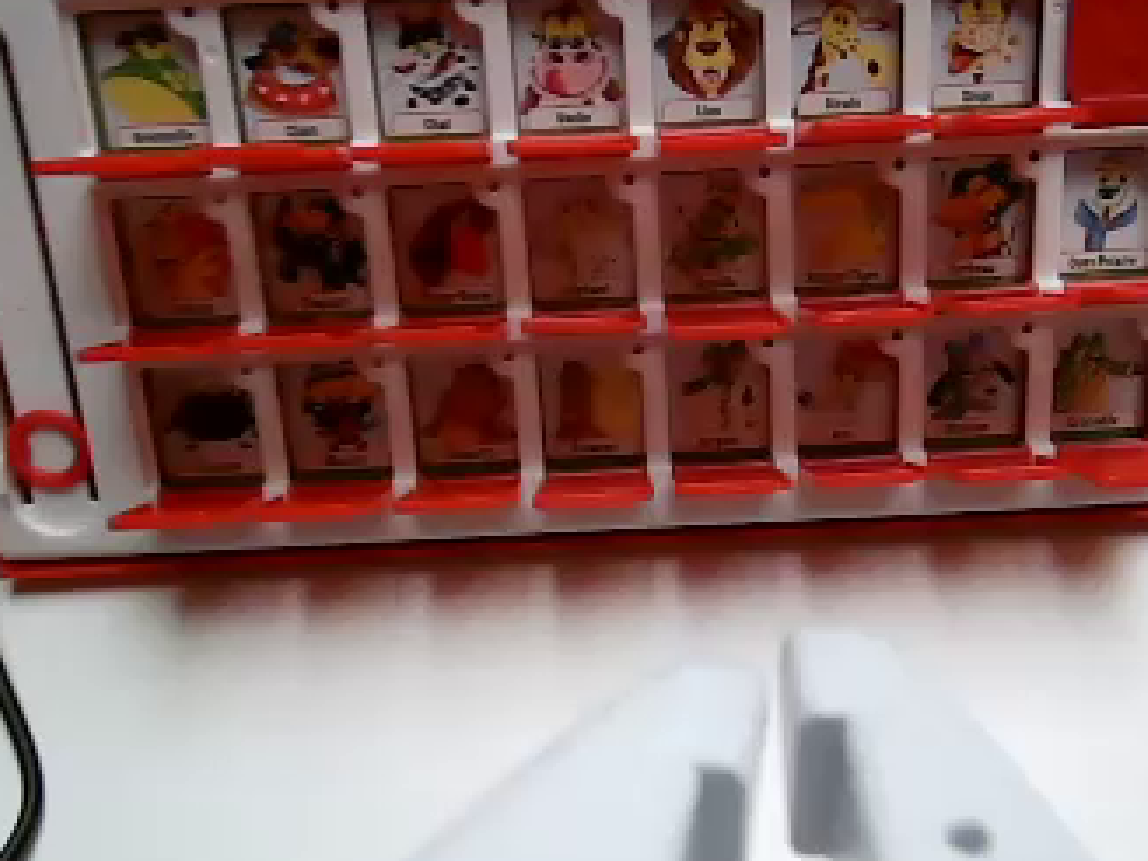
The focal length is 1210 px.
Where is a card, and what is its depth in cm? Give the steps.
Pixel: (288, 54)
Endpoints: (239, 79), (340, 70)
Apparent size = √((340 − 239)² + (79 − 70)²) = 101 px
Physical size ≈ 2.3 cm
Depth = focal length × physical size ÷ apparent size = 1210 × 2.3 ÷ 101 = 27.6 cm
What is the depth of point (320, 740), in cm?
28.2
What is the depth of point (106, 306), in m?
0.28
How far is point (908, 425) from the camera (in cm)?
29.9
